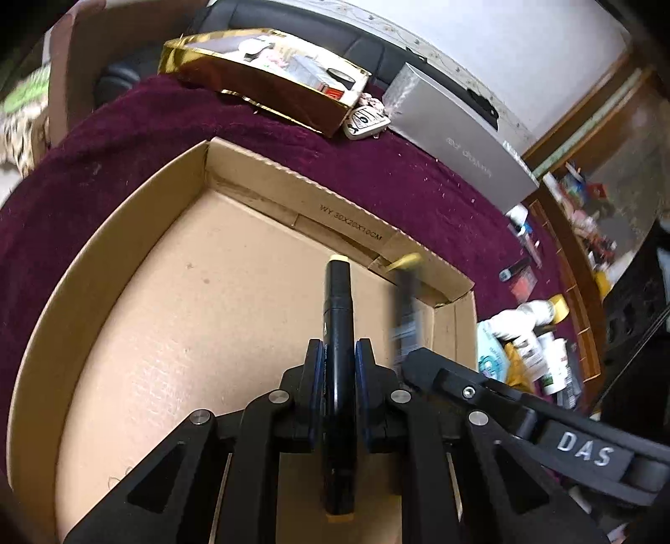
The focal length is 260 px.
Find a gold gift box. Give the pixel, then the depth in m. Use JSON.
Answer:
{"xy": [268, 87], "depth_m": 0.187}

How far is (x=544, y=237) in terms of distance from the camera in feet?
1.672

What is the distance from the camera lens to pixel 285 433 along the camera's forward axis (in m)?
0.066

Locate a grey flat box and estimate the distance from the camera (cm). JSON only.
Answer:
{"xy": [456, 138], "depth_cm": 30.4}

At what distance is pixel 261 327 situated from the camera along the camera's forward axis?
0.406ft

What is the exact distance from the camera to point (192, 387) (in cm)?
9.5

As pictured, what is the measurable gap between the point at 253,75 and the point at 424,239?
0.758 ft

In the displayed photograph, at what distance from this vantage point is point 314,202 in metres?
0.141

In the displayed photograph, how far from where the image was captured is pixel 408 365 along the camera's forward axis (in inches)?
4.56

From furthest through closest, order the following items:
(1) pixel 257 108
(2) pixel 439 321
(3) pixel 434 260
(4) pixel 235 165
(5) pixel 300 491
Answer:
(1) pixel 257 108 > (2) pixel 439 321 > (3) pixel 434 260 > (4) pixel 235 165 > (5) pixel 300 491

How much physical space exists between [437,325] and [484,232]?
21.2cm

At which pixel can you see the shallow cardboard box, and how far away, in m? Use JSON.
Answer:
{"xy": [125, 260], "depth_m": 0.092}

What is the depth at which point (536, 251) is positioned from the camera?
1.311 ft

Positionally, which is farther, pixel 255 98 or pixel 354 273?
pixel 255 98

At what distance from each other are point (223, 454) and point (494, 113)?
1754 millimetres

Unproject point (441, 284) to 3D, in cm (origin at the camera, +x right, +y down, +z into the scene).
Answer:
(7.3, 0.1, 16.7)

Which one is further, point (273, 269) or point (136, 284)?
point (273, 269)

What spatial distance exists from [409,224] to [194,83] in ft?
0.896

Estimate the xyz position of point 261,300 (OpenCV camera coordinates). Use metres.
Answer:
(-0.039, 0.009, 0.130)

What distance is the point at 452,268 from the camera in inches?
6.14
